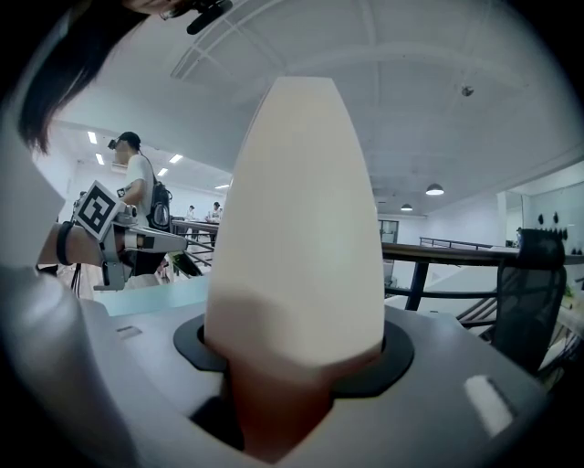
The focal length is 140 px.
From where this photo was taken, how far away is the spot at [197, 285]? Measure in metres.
Approximately 0.537 metres
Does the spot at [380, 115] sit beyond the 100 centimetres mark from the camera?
Yes
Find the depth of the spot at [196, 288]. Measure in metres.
Approximately 0.513 metres
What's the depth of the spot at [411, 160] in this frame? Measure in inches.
Approximately 113.9 inches
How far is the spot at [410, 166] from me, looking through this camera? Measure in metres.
Approximately 3.152 metres
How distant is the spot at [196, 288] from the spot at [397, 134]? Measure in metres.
Approximately 4.156 metres
